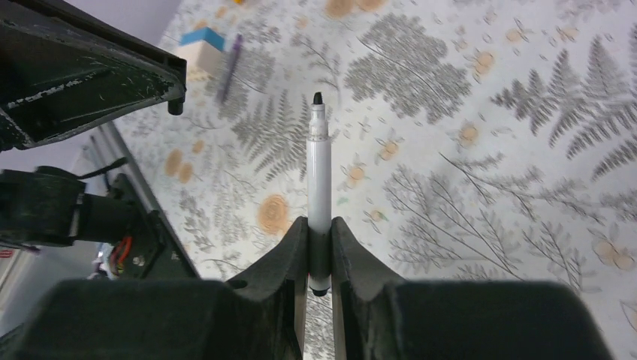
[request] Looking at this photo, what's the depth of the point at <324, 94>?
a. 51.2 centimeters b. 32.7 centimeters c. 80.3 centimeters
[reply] b.
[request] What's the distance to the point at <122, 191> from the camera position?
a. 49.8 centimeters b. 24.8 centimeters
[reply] a.
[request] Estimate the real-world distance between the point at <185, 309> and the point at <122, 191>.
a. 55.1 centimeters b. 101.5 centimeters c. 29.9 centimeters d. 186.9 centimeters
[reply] a.
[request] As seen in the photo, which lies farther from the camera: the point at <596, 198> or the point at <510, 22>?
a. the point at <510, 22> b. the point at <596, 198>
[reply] a.
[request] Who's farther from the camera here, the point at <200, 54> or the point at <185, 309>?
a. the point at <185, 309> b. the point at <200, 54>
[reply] b.
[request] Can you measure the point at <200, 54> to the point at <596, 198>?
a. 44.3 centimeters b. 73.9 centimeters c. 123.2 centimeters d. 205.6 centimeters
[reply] a.
